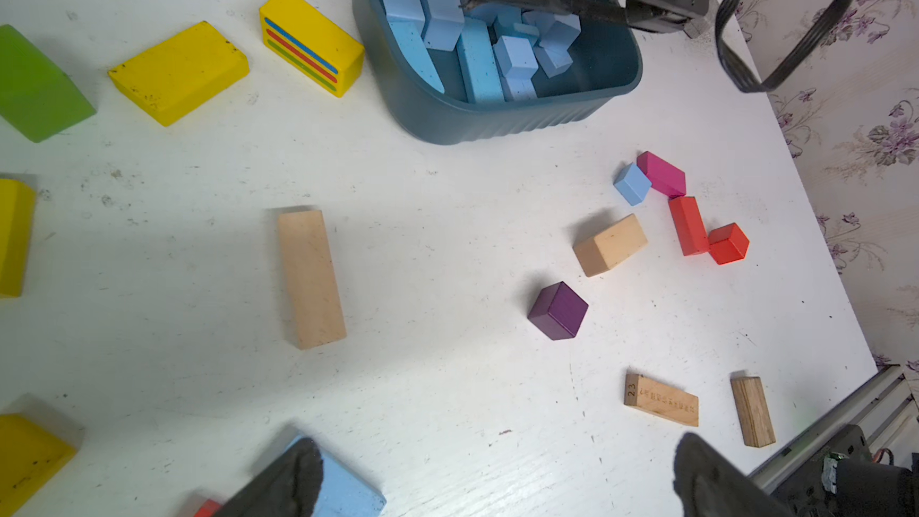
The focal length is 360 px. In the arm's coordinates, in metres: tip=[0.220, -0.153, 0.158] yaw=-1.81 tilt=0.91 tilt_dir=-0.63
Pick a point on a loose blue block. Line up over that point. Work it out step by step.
Loose blue block: at (345, 507)
Where the gripper would land: (393, 418)
Offset right in the picture ≈ -0.024 m
Offset up in the picture ≈ -0.039 m
Picture right, in the arm's axes = (cos(yaw), sin(yaw)) = (cos(-1.81), sin(-1.81)) = (-0.237, -0.972)
Picture up, in the arm's axes = (-sin(yaw), cos(yaw)) = (0.972, -0.237)
Move = offset right × picture right + offset up × picture up = -0.024 × (-0.237, -0.972) + (-0.039) × (0.972, -0.237) = (-0.032, 0.033) m
New position = tip + move = (0.220, -0.153) + (-0.032, 0.033) = (0.188, -0.120) m
Distance to move = √((-0.032)² + 0.033²) = 0.046 m
Lined up before the move (within 0.02 m)? 0.046 ≥ 0.02, so no
